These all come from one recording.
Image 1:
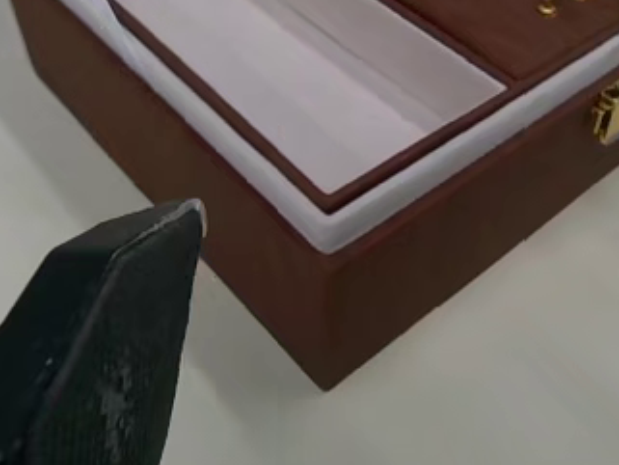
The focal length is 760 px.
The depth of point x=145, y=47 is 19.9 centimetres.
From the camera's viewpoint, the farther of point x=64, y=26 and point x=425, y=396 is point x=64, y=26.
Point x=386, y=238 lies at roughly 16.9 centimetres from the camera.
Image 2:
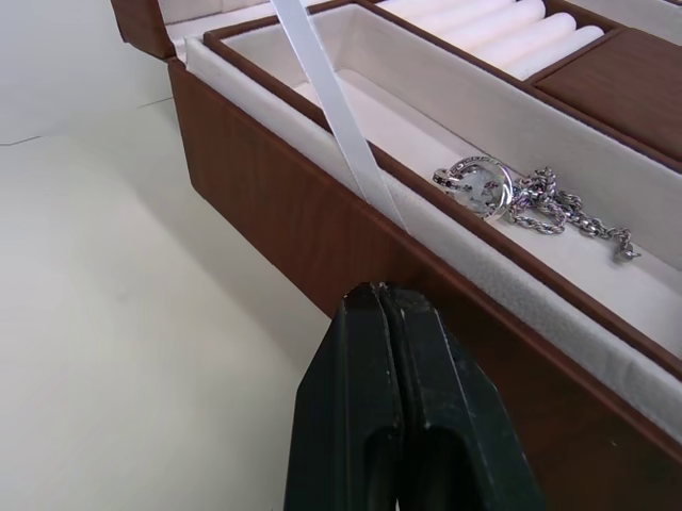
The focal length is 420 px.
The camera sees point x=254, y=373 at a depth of 12.4 centimetres.
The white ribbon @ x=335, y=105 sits 9.2 centimetres from the camera.
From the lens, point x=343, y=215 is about 10.3 centimetres away.
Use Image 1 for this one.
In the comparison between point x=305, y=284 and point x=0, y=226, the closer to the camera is point x=305, y=284.
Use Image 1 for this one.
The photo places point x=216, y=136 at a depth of 17.9 centimetres.
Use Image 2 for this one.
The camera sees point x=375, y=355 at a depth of 6.7 centimetres.
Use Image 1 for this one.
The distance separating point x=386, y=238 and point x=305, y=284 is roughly 2.1 centimetres.
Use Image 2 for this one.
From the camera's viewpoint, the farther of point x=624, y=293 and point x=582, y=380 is point x=624, y=293.
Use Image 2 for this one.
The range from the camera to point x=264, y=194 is 12.7 centimetres.
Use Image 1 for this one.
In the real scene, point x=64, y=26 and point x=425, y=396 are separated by 14.7 centimetres, point to point.
